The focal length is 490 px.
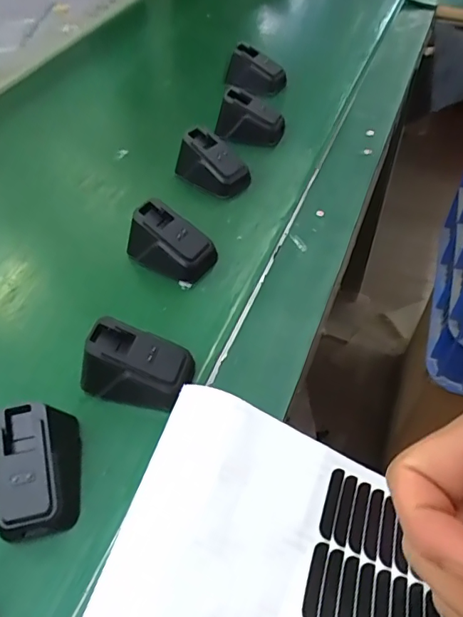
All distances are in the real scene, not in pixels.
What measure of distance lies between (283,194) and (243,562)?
31.7cm

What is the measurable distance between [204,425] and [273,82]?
18.31 inches

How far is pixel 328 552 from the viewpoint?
9.86 inches

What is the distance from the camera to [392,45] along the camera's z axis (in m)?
0.622

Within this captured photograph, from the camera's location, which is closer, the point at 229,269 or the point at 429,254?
the point at 229,269

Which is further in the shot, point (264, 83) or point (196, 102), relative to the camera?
point (196, 102)

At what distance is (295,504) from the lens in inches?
10.09

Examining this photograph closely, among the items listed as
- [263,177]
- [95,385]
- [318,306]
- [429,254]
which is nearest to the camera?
[95,385]

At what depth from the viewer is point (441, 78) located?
81.8cm

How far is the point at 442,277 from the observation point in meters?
0.805

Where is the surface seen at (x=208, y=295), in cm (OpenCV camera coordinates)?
(-1.8, -1.0, 37.3)

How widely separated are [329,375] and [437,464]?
0.895 m

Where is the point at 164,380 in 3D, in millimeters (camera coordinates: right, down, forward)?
(-41, 44, 297)

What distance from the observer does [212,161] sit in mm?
439

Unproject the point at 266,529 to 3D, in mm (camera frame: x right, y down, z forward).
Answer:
(17, 111, 245)

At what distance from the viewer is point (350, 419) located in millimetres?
1034

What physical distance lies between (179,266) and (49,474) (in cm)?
17.5

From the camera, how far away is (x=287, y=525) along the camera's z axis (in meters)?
0.249

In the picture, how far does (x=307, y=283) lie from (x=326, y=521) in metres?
0.176

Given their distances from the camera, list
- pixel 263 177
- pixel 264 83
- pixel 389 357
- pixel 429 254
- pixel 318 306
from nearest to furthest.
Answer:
pixel 318 306, pixel 263 177, pixel 264 83, pixel 389 357, pixel 429 254

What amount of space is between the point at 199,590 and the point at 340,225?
0.292 m

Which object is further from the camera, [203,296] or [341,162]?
[341,162]

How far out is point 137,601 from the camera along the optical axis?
0.710ft
